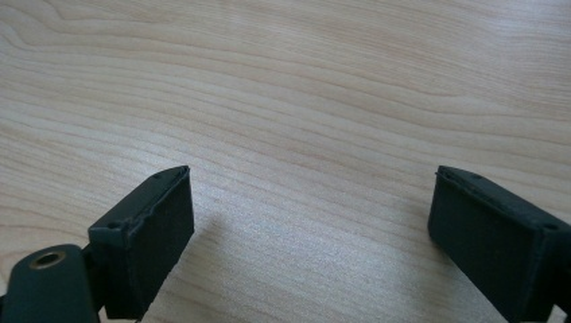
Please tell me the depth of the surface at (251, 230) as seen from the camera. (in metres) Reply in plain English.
The surface at (251, 230) is at a depth of 0.109 metres.

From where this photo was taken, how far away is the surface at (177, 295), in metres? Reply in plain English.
The surface at (177, 295) appears at a camera distance of 0.099 metres.

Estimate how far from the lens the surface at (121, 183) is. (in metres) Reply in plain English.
The surface at (121, 183) has a depth from the camera of 0.120 metres.

